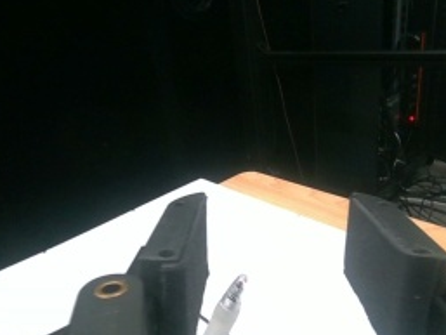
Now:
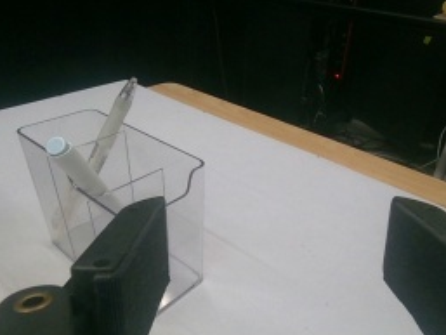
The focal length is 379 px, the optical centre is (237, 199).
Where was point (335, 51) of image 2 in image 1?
[406, 93]
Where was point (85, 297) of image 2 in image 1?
on the gripper
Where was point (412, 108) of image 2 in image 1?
out of view
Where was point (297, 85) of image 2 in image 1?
[372, 138]
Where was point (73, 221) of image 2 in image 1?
out of view
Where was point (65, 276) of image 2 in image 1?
out of view
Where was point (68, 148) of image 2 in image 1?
out of view
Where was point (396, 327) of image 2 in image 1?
out of view
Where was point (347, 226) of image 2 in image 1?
out of view
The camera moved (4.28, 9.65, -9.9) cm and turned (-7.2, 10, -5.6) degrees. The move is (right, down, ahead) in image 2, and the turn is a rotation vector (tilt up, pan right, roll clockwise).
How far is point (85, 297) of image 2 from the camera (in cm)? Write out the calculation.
Match in image 1: it moves with the camera, so can't triangulate
Estimated depth ≈ 7.0 cm
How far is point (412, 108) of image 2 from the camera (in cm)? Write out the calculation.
Match in image 1: out of view, so can't triangulate
Estimated depth ≈ 171.7 cm
